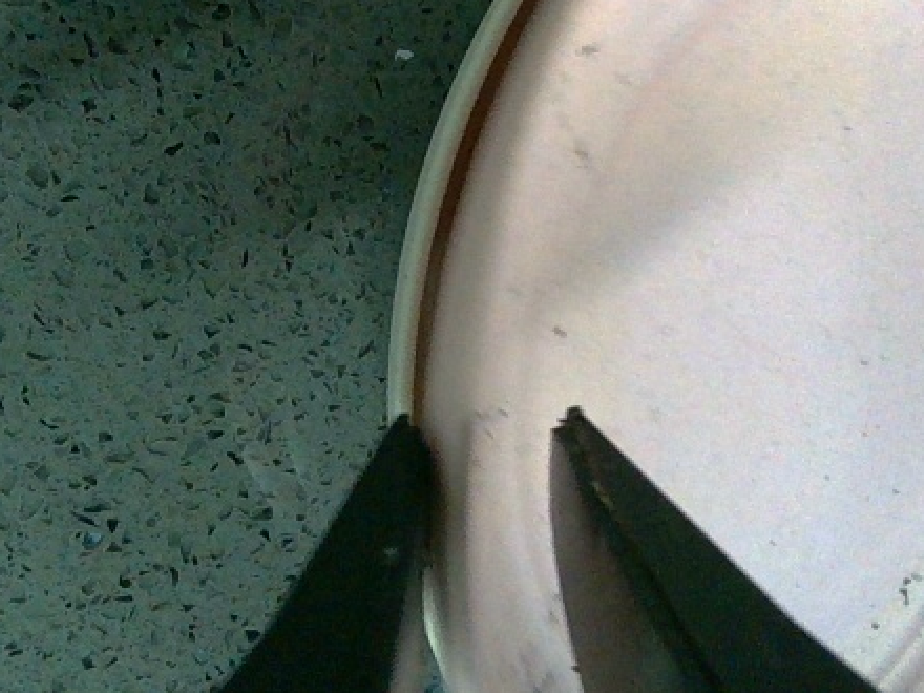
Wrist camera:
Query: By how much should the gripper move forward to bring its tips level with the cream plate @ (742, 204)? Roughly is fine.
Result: 0.05 m
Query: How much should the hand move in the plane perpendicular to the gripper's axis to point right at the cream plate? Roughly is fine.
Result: right: 0.05 m / up: 0.01 m
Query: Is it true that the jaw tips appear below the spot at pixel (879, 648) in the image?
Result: no
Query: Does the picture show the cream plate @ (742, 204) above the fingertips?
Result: yes
